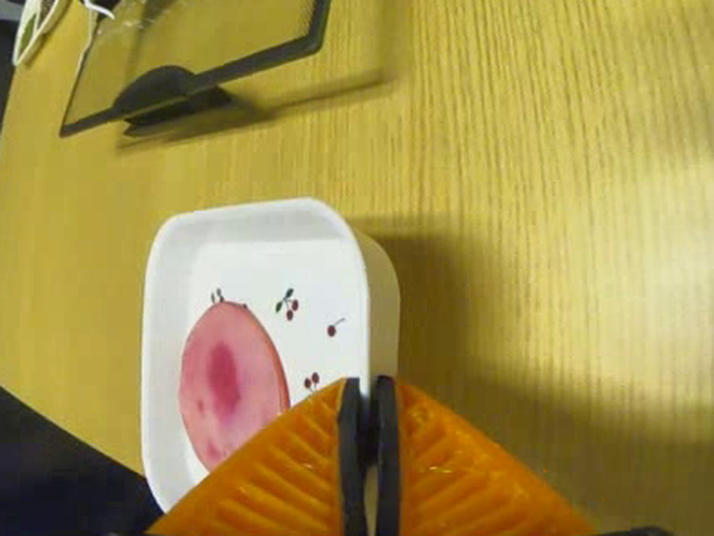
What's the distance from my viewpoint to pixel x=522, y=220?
19.6 cm
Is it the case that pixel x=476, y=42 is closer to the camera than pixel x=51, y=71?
Yes
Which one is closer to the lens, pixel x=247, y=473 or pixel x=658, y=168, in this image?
Pixel x=247, y=473
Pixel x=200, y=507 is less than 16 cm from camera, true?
Yes
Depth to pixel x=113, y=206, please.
40.5 cm
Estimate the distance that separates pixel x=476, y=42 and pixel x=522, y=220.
8.0 cm
